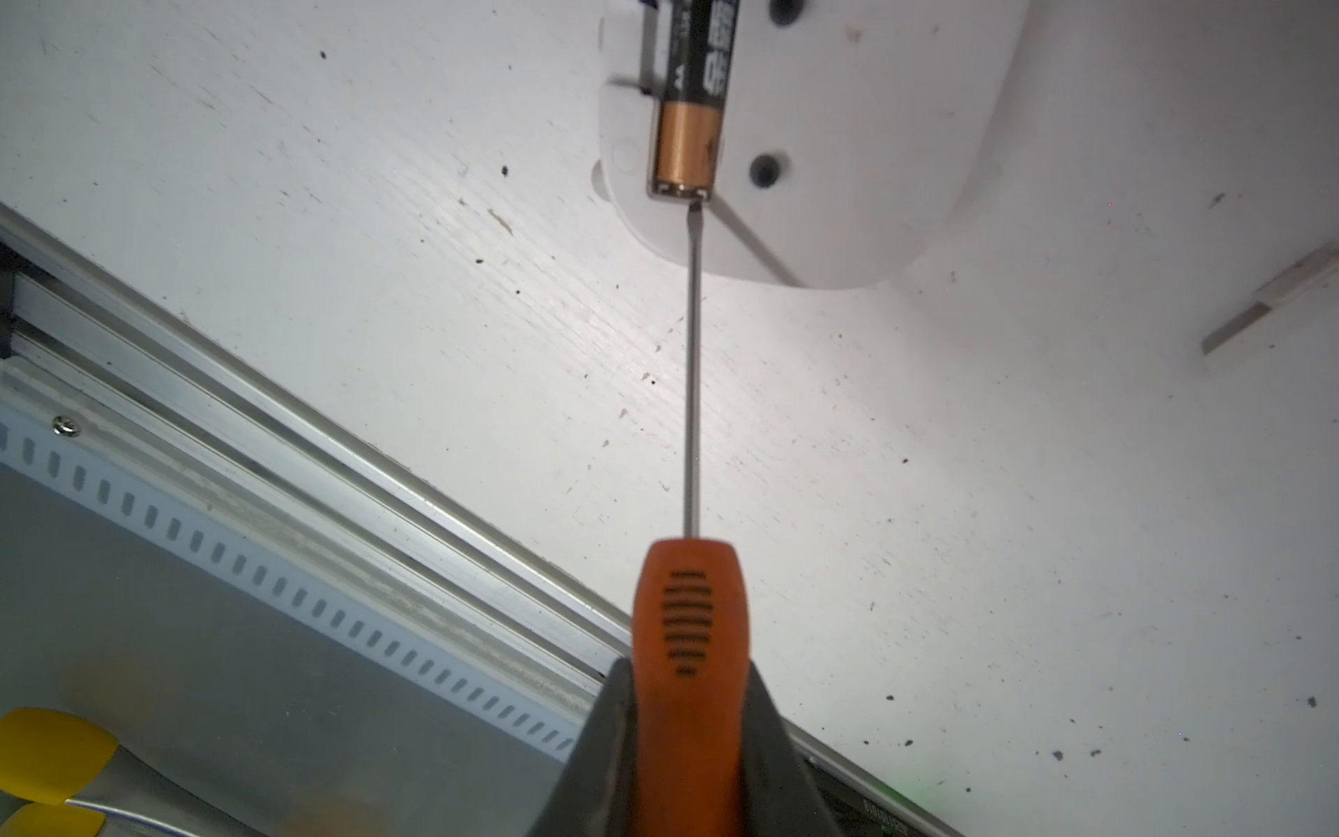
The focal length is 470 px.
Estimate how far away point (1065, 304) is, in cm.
15.6
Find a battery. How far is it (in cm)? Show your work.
Position in the image: (708, 68)
Endpoints: (664, 93), (725, 101)
Apparent size = sqrt((725 - 664)^2 + (101 - 93)^2) = 62 px
Physical size: about 1.4 cm
Distance = focal length * physical size / apparent size = 470 * 1.4 / 62 = 10.6 cm
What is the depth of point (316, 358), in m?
0.19
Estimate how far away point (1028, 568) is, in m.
0.21
